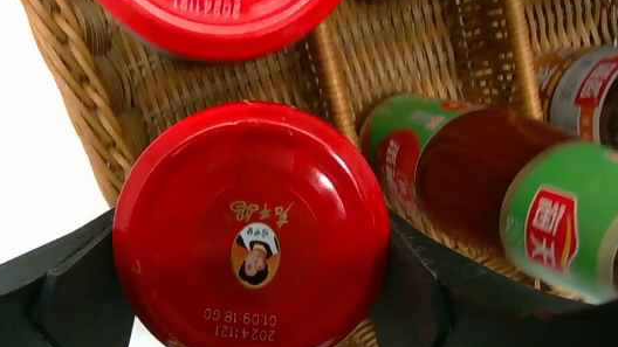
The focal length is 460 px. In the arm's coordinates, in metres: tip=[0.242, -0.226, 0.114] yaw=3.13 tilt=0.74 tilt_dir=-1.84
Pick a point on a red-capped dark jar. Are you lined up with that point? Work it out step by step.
Red-capped dark jar: at (252, 236)
Where the gripper would land if lowered vertically: (255, 210)
Gap right in the image ≈ -0.009 m
Gap up in the image ≈ 0.007 m (measured parallel to the ground, though from here the point appears below the landing spot)
Image right, in the arm's axes = (cos(yaw), sin(yaw)) = (cos(3.13), sin(3.13)) = (-1.000, 0.012)
Image up, in the arm's axes = (-sin(yaw), cos(yaw)) = (-0.012, -1.000)
Move = gap right * image right + gap up * image up = -0.009 * (-1.000, 0.012) + 0.007 * (-0.012, -1.000) = (0.009, -0.007) m
Goal = tip + move = (0.242, -0.226) + (0.009, -0.007) = (0.251, -0.233) m
Distance to move = sqrt(0.009^2 + (-0.007)^2) = 0.011 m
Lined up (within 0.02 m)? 0.011 < 0.02, so yes
